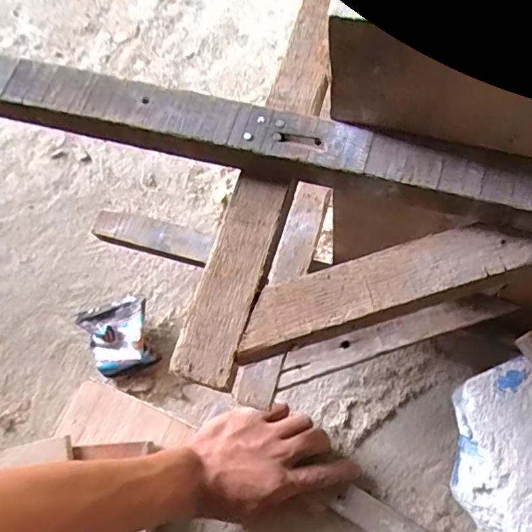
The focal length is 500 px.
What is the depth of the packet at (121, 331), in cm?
50.6
